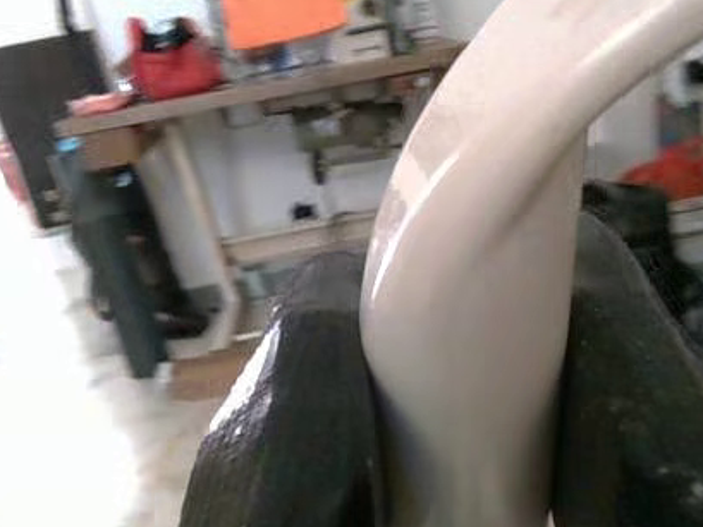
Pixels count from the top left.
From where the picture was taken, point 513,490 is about 7.2 cm away.
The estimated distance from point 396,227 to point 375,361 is 1.3 cm.
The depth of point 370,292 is 6.4 cm.
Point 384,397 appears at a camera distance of 6.6 cm.
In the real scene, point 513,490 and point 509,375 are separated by 1.6 cm, point to point.
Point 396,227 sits 6.1 cm from the camera.
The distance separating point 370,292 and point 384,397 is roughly 1.0 cm.
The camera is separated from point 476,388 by 6.3 cm.
